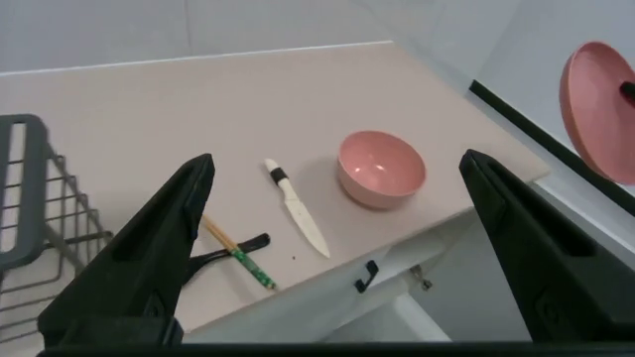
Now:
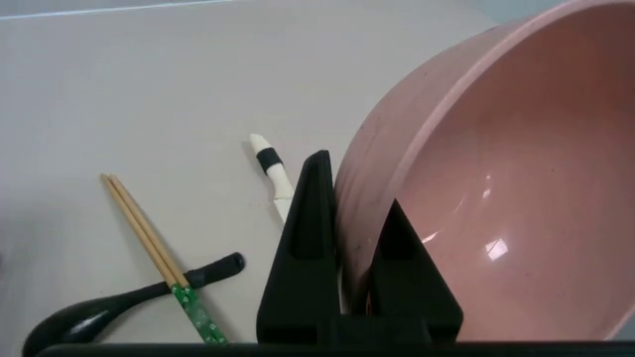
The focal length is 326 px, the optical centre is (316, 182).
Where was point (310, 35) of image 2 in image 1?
[298, 77]
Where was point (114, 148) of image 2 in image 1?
[169, 164]
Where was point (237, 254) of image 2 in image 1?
[265, 234]
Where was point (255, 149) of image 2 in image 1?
[268, 168]
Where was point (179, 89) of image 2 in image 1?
[207, 121]
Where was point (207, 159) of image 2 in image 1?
[236, 172]
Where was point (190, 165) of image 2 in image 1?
[224, 176]
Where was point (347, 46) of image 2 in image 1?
[327, 86]
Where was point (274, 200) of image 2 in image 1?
[284, 201]
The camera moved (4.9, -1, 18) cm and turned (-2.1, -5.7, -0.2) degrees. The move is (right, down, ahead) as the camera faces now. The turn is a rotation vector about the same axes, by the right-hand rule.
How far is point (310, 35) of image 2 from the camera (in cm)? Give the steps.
Match in image 1: (298, 77)
Lens distortion: small
Without the rotation = (298, 77) rotated by (2.1, 5.7, 0.2) degrees = (331, 64)
Disparity in y = 64 - 35 = 29 px
Pixels from centre = 64 - 182 = -118 px
Depth = (focal length * move down - pixels from centre * move ahead) / disparity = (326 * (-1) - (-118) * 18) / 29 = (-326 - (-2124)) / 29 = 1798 / 29 = 62.0 cm
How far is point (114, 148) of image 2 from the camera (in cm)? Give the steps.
Match in image 1: (169, 164)
Lens distortion: small
Without the rotation = (169, 164) rotated by (2.1, 5.7, 0.2) degrees = (206, 152)
Disparity in x = 206 - 114 = 92 px
Pixels from centre = 206 - 316 = -110 px
Depth = (focal length * move right - pixels from centre * move ahead) / disparity = (326 * 4.9 - (-110) * 18) / 92 = (1597.4 - (-1980)) / 92 = 3577.4 / 92 = 38.9 cm
